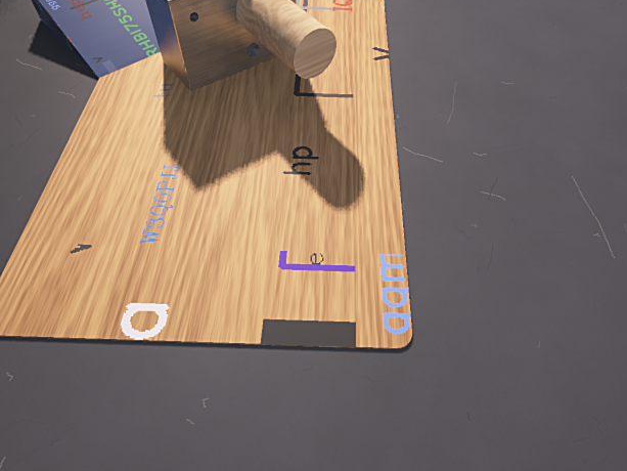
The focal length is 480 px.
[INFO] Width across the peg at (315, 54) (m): 0.031 m
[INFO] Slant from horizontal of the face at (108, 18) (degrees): 17°
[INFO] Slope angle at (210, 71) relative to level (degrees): 90°
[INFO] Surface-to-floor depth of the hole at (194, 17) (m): 0.007 m
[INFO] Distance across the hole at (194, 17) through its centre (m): 0.006 m
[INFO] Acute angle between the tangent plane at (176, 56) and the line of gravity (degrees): 1°
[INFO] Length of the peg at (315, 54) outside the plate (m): 0.064 m
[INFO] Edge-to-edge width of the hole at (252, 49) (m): 0.010 m
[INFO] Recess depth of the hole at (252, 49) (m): 0.005 m
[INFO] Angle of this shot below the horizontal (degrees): 54°
